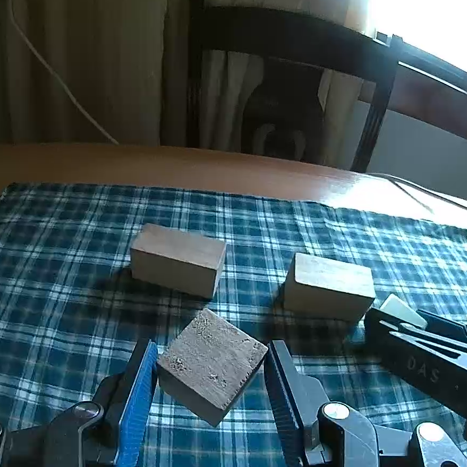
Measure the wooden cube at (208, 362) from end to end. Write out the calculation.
Actual size ≈ 3.4 cm
Endpoints: (179, 403), (235, 327)
Size in the image = √((235 − 179)² + (403 − 327)²) = 94 px
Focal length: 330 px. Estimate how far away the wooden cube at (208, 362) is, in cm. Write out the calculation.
Distance from the camera = focal length × actual size / size in the image = 330 × 3.4 / 94 = 11.9 cm
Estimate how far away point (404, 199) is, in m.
0.39
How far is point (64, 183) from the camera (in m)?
0.31
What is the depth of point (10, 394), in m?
0.15
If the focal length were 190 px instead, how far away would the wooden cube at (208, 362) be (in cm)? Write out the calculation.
Distance from the camera = focal length × actual size / size in the image = 190 × 3.4 / 94 = 6.9 cm
